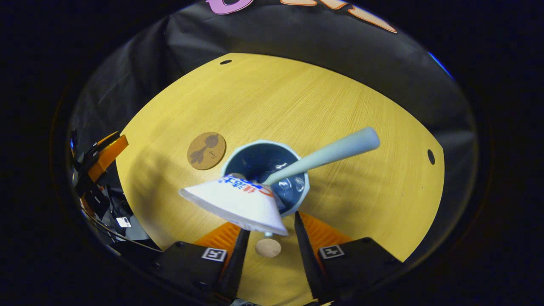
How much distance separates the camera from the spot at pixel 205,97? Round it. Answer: Approximately 12 in.
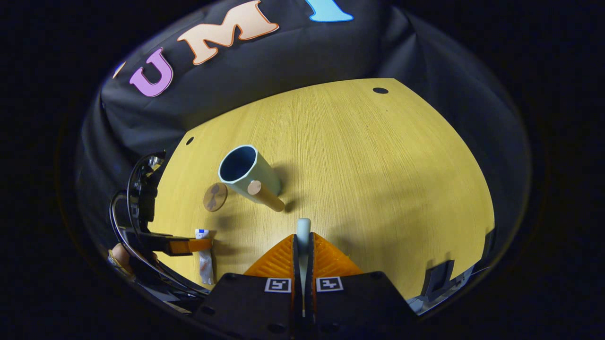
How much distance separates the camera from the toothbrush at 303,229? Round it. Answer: Approximately 5 in.
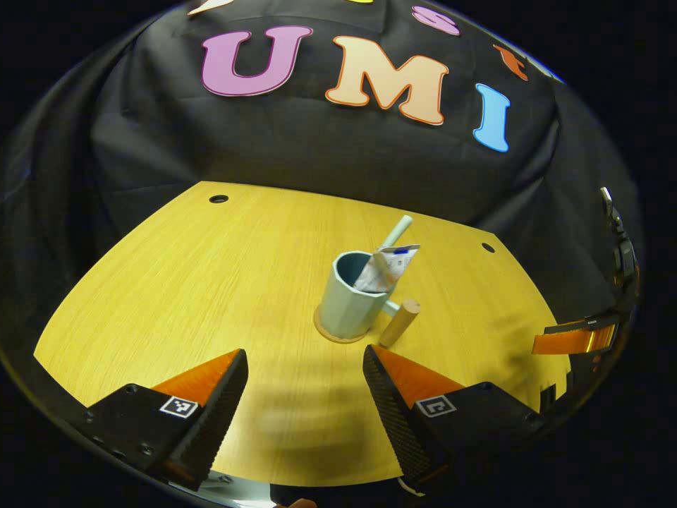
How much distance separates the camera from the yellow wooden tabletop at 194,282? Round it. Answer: Approximately 12 in.
